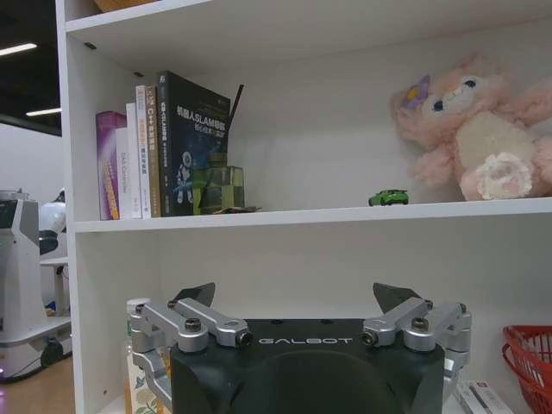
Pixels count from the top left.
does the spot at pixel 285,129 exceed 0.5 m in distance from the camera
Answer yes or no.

yes

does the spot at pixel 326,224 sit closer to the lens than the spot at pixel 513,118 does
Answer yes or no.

no

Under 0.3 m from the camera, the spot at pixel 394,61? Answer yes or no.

no

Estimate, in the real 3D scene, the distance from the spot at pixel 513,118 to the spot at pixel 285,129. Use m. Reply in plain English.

The segment joining the spot at pixel 513,118 and the spot at pixel 285,129 has a length of 0.410 m.

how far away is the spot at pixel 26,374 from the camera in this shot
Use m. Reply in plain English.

Looking through the camera, the spot at pixel 26,374 is about 2.367 m away.

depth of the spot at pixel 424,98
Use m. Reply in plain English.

The distance between the lens and the spot at pixel 424,98 is 0.603 m.

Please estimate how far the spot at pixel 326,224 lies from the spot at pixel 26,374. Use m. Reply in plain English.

As the crow flies, the spot at pixel 326,224 to the spot at pixel 26,374 is 2.713 m.

